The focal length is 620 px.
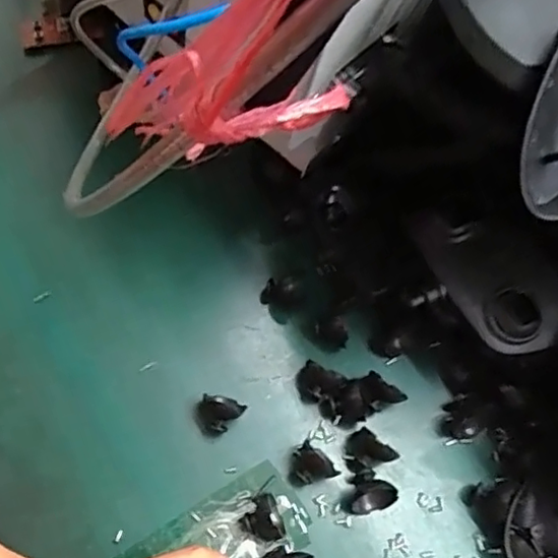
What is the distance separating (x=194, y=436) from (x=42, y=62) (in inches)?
11.71

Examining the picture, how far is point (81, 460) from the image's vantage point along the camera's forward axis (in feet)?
1.108

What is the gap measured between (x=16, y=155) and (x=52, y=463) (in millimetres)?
215

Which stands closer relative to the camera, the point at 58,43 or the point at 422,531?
the point at 422,531

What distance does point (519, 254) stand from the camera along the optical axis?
39.5 cm

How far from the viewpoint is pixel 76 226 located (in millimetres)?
425

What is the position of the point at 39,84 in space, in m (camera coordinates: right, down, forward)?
(-0.174, -0.138, 0.444)

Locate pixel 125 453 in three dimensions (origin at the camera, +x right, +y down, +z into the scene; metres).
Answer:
(-0.092, 0.104, 0.348)

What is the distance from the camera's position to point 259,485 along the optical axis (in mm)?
356

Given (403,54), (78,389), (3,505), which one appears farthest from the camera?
(403,54)

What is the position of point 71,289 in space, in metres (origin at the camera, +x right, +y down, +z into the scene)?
(-0.139, 0.006, 0.398)

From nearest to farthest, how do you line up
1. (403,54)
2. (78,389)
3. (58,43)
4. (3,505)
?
(3,505) → (78,389) → (403,54) → (58,43)

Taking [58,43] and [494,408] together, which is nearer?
[494,408]

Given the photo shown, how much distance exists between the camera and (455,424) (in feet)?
1.298

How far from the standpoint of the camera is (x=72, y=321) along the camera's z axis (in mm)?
388

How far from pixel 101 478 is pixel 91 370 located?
71mm

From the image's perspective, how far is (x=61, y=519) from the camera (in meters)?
0.316

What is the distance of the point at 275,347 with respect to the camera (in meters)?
0.399

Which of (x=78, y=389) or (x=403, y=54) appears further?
(x=403, y=54)

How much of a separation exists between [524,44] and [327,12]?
175mm

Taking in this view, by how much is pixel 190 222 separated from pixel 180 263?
0.103 ft

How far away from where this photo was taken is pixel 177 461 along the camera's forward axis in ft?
1.156

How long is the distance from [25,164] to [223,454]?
23.8 cm
